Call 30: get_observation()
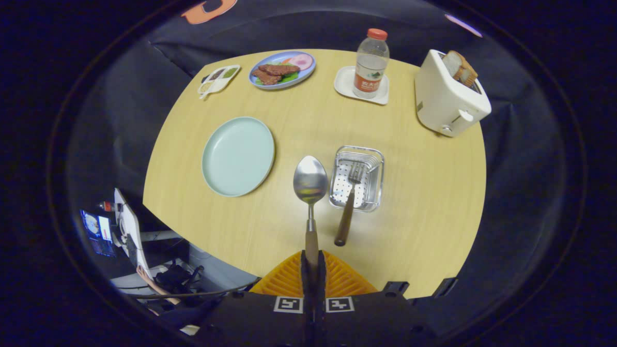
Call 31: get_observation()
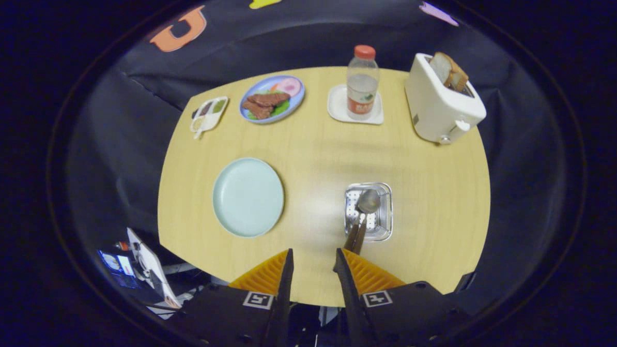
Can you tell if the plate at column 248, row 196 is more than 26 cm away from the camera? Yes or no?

yes

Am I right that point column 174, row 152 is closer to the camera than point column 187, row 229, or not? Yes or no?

no

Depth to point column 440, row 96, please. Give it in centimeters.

18.1 cm

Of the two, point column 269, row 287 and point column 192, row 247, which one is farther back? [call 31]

point column 192, row 247

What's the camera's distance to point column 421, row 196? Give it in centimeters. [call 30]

28.6 cm

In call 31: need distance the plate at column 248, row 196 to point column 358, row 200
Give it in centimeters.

25.6 cm

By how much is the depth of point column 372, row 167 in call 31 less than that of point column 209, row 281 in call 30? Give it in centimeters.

71.0 cm

